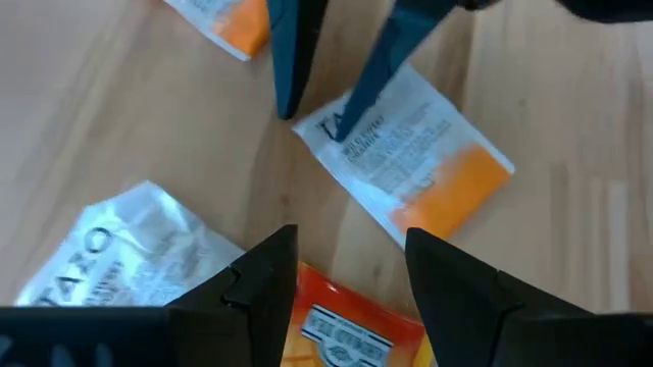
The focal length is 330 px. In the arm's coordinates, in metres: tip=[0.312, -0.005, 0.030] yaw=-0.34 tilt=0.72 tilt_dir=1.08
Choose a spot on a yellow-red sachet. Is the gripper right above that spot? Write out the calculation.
Yellow-red sachet: at (336, 328)
Spot straight below the gripper: (345, 256)
Offset right in the picture ~ -0.004 m
Offset up in the picture ~ -0.027 m
Picture right, in the arm's axes = (cos(yaw), sin(yaw)) = (cos(-0.34), sin(-0.34)) = (0.943, -0.333)
Picture up, in the arm's axes = (-sin(yaw), cos(yaw)) = (0.333, 0.943)
Move = offset right * picture right + offset up * picture up = -0.004 * (0.943, -0.333) + (-0.027) * (0.333, 0.943) = (-0.013, -0.024) m
New position = tip + move = (0.312, -0.005) + (-0.013, -0.024) = (0.299, -0.029) m
Length of the move = sqrt((-0.013)**2 + (-0.024)**2) = 0.027 m
Lined up (within 0.02 m)? 0.027 >= 0.02, so no
